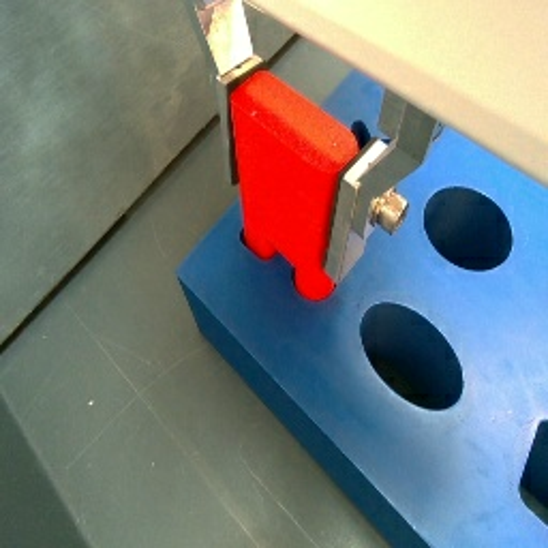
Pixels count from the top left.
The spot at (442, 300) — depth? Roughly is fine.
about 15 cm
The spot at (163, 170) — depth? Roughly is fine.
about 27 cm
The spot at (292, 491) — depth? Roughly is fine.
about 17 cm
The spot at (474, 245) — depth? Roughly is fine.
about 20 cm
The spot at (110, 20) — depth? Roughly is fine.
about 24 cm
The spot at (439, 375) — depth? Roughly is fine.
about 16 cm
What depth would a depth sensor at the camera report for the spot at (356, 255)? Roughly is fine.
about 13 cm
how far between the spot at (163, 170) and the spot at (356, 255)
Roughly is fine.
about 19 cm
